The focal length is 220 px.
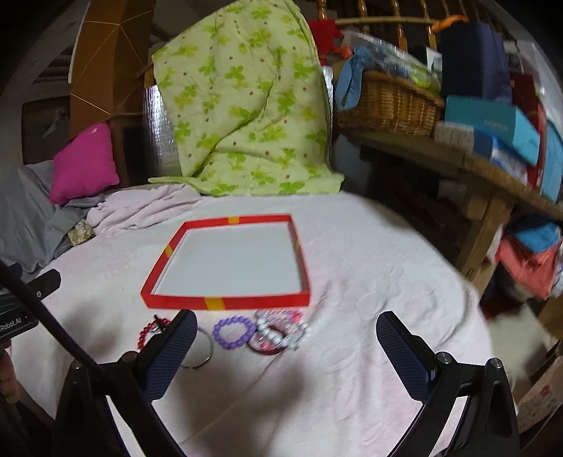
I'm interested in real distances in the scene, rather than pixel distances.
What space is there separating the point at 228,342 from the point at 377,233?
42.3 centimetres

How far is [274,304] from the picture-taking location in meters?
0.30

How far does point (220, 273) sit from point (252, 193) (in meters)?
0.45

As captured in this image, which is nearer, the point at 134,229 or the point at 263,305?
the point at 263,305

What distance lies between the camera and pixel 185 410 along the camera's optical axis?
0.17m

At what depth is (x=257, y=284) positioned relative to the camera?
34.6 cm

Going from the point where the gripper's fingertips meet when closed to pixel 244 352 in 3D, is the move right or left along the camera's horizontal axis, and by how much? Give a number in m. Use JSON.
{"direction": "left", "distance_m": 0.052}

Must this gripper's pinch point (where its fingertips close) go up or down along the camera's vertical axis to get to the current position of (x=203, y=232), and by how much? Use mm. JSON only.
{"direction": "up", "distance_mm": 73}

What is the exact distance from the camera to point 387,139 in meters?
0.56

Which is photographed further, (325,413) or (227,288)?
(227,288)

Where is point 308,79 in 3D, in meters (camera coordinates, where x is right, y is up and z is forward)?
(0.107, 0.786, 0.781)

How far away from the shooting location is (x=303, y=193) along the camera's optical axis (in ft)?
2.48

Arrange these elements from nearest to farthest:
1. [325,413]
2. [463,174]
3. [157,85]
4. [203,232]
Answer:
[325,413], [463,174], [203,232], [157,85]

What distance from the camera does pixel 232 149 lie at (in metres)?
0.88

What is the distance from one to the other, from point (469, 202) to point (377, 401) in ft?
1.57

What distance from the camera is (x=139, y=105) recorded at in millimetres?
793

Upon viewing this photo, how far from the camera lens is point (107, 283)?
340 millimetres

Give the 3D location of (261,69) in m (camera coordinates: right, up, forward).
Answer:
(-0.109, 0.830, 0.749)

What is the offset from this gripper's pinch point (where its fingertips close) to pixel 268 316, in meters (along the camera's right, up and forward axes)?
(-0.025, -0.059, 0.161)

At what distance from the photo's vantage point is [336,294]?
33.4 centimetres

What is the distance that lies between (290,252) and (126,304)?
33.5cm

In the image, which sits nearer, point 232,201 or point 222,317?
point 222,317

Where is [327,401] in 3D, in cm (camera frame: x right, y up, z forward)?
(4.6, -16.9, 19.1)

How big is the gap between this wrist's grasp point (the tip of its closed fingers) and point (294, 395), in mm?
143

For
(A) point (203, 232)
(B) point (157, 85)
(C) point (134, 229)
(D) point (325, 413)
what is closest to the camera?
(D) point (325, 413)

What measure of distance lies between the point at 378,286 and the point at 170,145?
116.1 centimetres

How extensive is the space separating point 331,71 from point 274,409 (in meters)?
1.17
